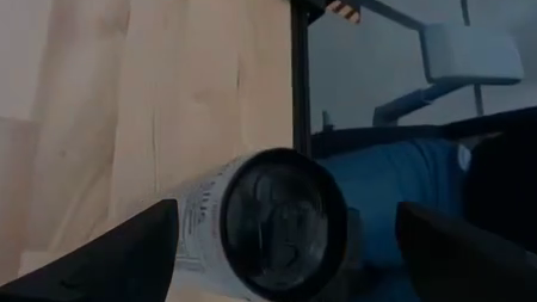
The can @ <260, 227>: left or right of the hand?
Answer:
left
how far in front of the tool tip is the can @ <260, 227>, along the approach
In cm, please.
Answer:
2.3 centimetres
